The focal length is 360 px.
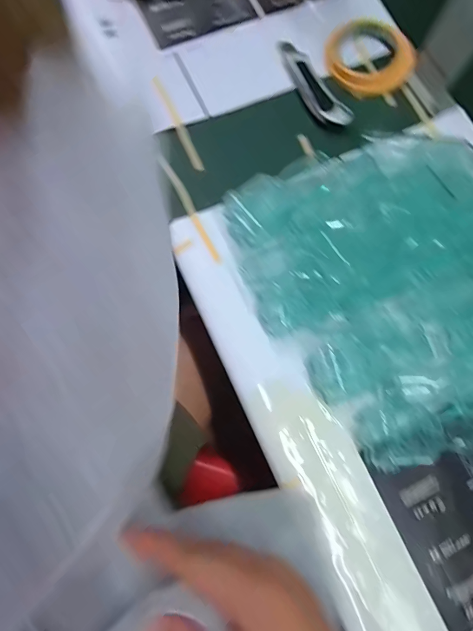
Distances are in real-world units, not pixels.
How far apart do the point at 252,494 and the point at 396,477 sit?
16.5cm

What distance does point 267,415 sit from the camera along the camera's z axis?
1.208ft

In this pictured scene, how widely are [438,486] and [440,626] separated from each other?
11.8cm

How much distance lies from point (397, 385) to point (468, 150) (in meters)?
0.273

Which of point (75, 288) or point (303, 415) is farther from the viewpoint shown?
point (303, 415)

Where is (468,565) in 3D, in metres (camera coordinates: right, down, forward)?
(0.217, 0.234, 0.339)

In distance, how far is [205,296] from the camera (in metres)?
0.396

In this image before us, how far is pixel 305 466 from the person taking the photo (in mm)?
358

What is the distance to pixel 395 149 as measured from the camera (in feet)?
1.367

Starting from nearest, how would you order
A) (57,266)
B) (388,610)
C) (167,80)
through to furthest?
(57,266), (388,610), (167,80)

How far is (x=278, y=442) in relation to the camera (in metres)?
0.363

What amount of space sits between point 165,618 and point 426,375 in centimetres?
30.0

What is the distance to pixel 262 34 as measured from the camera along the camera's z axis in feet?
1.616

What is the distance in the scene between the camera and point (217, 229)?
408 mm

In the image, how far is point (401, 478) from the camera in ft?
1.161

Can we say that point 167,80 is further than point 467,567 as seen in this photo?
Yes

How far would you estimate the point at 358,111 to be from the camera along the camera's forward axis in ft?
1.468

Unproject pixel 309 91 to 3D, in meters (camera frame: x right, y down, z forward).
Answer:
(0.091, -0.280, 0.452)

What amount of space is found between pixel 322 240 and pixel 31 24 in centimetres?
26.5

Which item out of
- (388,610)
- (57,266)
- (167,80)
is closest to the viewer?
(57,266)

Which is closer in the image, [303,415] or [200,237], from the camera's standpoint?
[303,415]

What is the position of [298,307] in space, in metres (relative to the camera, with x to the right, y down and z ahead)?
(0.063, -0.008, 0.364)

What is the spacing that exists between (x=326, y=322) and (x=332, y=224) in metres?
0.095
